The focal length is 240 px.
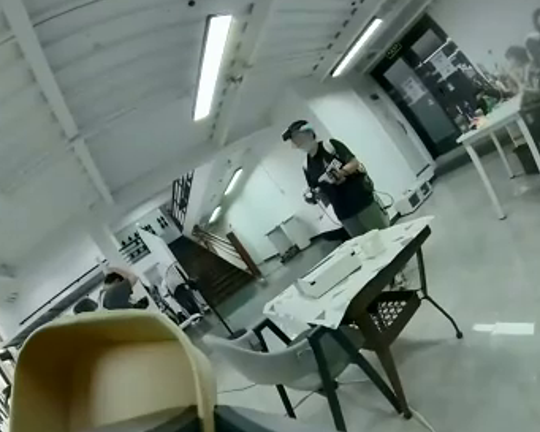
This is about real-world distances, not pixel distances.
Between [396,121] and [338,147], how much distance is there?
12.917ft

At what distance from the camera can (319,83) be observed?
4416 mm

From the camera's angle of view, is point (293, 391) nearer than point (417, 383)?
No

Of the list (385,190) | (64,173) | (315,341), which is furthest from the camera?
(385,190)

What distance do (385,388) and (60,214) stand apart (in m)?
3.889

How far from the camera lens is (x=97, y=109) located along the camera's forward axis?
1.987 meters

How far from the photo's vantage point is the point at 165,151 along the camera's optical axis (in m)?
3.541

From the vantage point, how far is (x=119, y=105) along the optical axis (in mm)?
2174

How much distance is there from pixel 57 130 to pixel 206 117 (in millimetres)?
2199

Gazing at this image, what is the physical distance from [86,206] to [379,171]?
4.717 metres

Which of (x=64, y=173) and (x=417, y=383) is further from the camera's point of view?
(x=64, y=173)

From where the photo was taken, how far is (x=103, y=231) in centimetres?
298.9

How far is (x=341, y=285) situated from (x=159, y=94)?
2732 millimetres

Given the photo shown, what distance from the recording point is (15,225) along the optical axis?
6.237 feet

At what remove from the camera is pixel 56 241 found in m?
2.632

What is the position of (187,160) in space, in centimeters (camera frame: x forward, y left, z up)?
(393.5, 133.3, 98.0)

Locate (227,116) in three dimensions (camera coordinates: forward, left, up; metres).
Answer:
(3.612, 0.583, 1.520)

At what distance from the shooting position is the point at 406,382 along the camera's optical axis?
0.981 metres

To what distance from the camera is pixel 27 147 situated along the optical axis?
1.540 m

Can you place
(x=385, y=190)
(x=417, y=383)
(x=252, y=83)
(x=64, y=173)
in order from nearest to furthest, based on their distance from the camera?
(x=417, y=383), (x=64, y=173), (x=252, y=83), (x=385, y=190)

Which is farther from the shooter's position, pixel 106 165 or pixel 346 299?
pixel 106 165

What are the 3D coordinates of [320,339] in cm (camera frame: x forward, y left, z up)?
(78.8, -20.0, -42.7)

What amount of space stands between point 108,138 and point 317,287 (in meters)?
2.759
